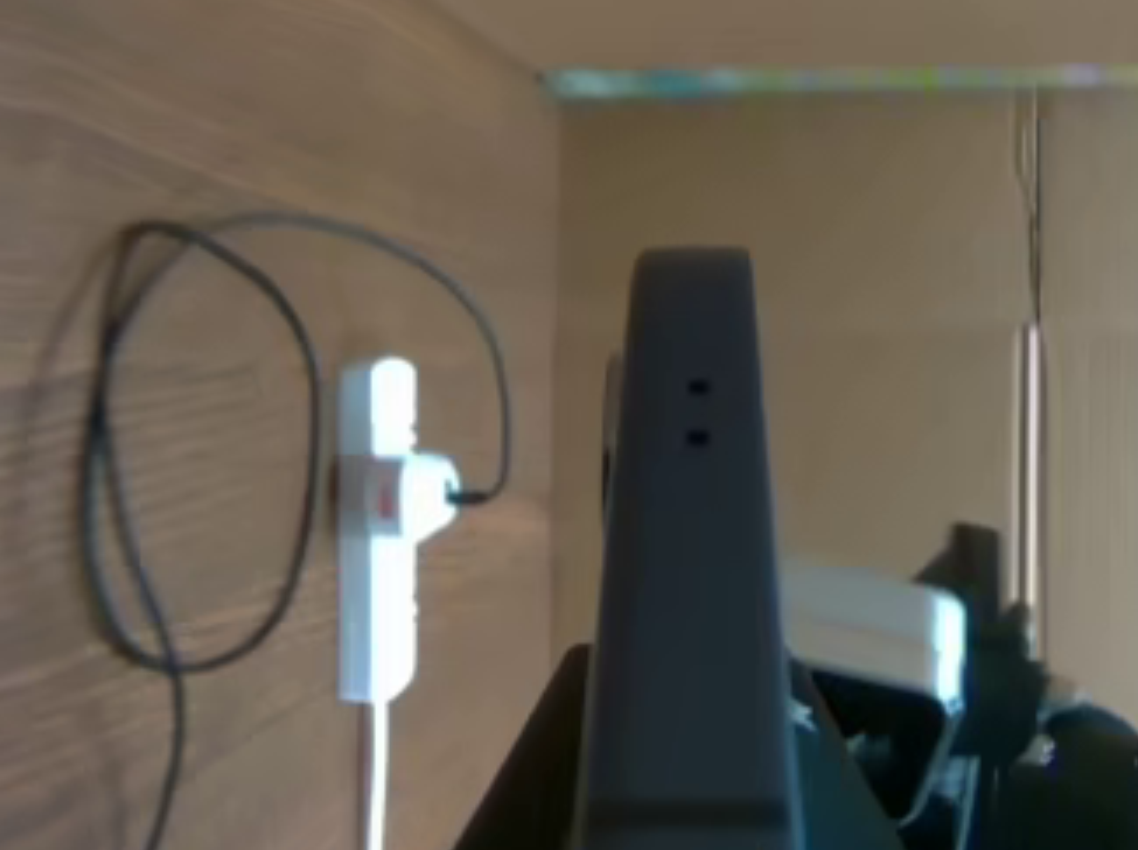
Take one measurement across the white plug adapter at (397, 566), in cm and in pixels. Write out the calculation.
Actual size: about 20.9 cm
Edge pixels: (397, 358), (397, 694)
Size in pixels = 694 - 358 = 336 px
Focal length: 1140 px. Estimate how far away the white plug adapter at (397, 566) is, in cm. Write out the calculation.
Distance from the camera = focal length * actual size / size in pixels = 1140 * 20.9 / 336 = 70.9 cm
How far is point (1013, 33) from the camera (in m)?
0.882
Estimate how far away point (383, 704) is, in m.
0.724
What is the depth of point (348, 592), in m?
0.680
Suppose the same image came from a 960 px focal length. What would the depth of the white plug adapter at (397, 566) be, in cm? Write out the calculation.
Distance from the camera = focal length * actual size / size in pixels = 960 * 20.9 / 336 = 59.7 cm
